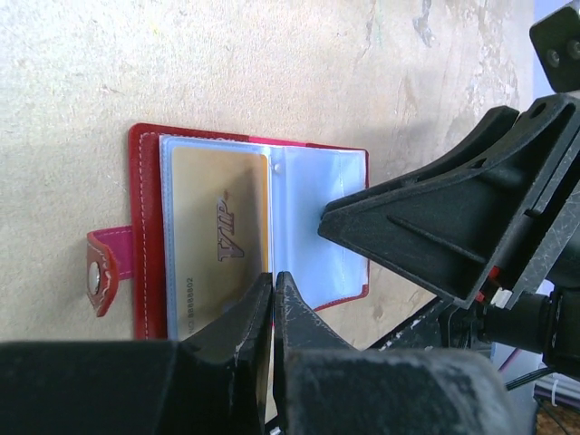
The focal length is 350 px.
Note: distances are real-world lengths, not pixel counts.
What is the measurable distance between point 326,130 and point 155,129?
11.1 cm

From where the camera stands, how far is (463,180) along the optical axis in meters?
0.164

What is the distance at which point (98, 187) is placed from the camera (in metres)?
0.136

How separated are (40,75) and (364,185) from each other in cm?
18.1

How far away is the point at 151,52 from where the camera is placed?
0.481 ft

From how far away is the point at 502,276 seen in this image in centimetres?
16.7

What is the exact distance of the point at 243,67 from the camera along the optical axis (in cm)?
17.8

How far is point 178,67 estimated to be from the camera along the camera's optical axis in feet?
0.509

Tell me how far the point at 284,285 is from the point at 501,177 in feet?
0.357

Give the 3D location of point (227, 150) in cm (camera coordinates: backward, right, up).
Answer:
(-16.5, -3.2, 3.3)

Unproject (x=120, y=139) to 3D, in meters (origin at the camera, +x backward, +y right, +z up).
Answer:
(-0.140, -0.070, 0.033)

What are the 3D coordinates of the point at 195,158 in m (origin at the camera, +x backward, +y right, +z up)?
(-0.155, -0.044, 0.027)

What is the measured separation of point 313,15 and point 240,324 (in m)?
0.194

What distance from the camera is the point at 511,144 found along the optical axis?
5.90 inches

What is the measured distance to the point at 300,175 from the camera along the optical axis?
0.200 metres

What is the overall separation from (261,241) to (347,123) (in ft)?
0.352

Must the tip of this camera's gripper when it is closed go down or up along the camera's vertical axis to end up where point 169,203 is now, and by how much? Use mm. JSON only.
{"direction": "up", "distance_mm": 32}

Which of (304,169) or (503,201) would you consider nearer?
(503,201)

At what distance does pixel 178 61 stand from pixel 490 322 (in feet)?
1.296

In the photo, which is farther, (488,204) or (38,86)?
(488,204)

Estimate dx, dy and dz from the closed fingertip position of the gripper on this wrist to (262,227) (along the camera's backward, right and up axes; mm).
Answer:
(-34, -8, 22)

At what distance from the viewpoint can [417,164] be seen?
12.05 inches

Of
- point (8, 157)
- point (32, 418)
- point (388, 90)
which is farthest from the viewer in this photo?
point (388, 90)

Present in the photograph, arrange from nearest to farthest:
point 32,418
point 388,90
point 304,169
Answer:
point 32,418 → point 304,169 → point 388,90

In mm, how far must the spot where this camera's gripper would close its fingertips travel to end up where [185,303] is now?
42

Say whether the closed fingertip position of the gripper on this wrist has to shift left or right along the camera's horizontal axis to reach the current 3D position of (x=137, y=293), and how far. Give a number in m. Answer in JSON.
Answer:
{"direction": "left", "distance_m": 0.058}

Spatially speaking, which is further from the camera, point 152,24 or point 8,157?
point 152,24
